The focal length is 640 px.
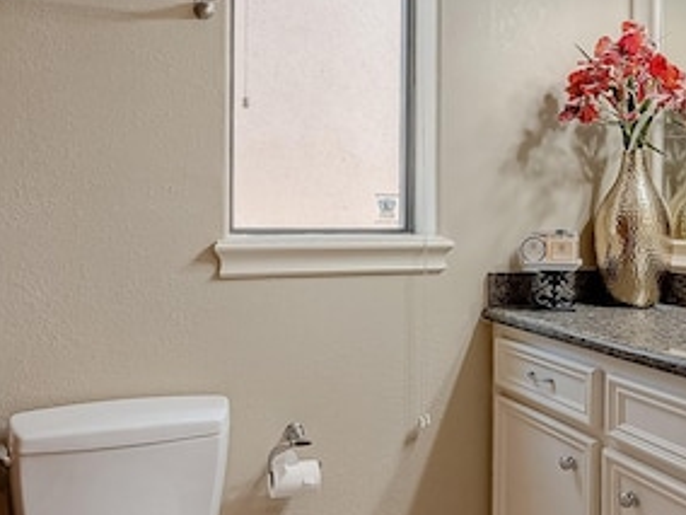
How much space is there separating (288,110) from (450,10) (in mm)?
536

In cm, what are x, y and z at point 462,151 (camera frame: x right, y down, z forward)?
(34, -31, 182)

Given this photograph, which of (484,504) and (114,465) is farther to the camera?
(484,504)

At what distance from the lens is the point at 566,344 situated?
1.53 m

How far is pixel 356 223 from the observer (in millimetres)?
1830

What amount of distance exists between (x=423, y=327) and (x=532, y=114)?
2.32 ft

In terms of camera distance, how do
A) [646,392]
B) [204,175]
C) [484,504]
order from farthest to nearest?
[484,504], [204,175], [646,392]

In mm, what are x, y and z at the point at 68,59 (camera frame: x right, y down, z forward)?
(-630, -456, 1421)

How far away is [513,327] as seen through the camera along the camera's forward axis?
1742mm

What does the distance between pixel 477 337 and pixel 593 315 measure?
1.05 ft

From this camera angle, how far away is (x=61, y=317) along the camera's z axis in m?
1.46

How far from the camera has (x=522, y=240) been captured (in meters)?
1.90

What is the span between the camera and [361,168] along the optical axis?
1830 mm

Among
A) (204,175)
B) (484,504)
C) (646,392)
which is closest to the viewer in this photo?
(646,392)

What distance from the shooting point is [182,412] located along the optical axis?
141cm

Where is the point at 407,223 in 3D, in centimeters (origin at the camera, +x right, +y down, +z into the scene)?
(18, -10, 186)

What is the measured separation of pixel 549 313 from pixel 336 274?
592 mm

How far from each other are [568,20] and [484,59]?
1.06ft

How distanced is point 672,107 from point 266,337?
4.36 feet

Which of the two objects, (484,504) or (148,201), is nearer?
(148,201)

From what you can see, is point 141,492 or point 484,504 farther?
point 484,504

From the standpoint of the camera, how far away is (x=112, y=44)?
4.78 feet

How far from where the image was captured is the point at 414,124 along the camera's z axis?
1829 mm
